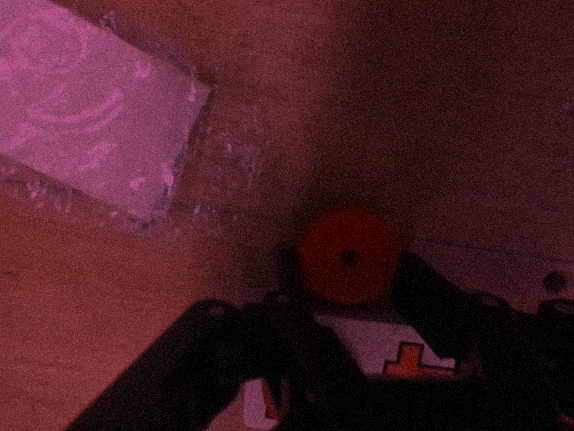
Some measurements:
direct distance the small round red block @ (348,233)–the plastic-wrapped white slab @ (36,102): 0.112 m
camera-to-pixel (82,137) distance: 0.141 m
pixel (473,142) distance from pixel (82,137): 0.133 m
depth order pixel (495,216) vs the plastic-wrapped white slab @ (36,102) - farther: Pixel (495,216)
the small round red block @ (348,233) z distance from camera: 0.158 m
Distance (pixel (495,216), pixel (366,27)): 0.082 m
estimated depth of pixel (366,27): 0.149 m
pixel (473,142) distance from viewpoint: 0.157 m
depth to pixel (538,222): 0.164 m
